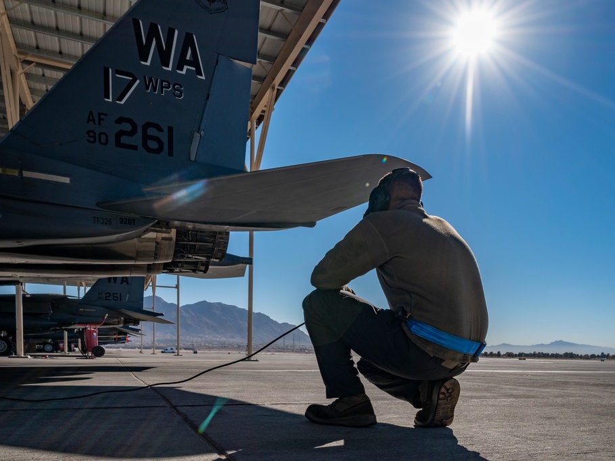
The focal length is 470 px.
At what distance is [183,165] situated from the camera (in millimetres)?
5540

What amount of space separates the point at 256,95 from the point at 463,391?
1199 cm

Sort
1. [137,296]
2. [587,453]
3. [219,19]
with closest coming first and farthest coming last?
1. [587,453]
2. [219,19]
3. [137,296]

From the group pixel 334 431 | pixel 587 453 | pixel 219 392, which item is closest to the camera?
pixel 587 453

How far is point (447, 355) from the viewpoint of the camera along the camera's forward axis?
83.7 inches

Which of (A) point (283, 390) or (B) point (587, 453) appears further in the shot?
(A) point (283, 390)

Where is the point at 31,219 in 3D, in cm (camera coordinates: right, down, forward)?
(-261, -11, 451)

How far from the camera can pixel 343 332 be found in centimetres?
232

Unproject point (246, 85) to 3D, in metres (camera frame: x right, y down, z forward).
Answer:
(-0.78, -1.84, 5.99)

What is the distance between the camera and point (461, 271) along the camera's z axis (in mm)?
2200

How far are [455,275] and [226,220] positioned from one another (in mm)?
3048

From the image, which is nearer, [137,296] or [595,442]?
[595,442]

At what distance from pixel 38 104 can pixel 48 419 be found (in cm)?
364

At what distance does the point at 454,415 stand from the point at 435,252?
1.12 metres

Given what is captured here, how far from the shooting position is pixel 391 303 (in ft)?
7.89

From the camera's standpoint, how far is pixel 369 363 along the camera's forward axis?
2.57 metres

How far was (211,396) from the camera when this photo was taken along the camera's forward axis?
3.39m

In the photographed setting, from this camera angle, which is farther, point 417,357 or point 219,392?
point 219,392

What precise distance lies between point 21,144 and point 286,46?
8.49 m

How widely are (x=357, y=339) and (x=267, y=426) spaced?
0.61 meters

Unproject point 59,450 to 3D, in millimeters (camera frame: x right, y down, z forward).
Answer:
(-924, 822, 1774)

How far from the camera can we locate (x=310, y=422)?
243 cm

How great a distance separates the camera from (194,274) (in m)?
6.57
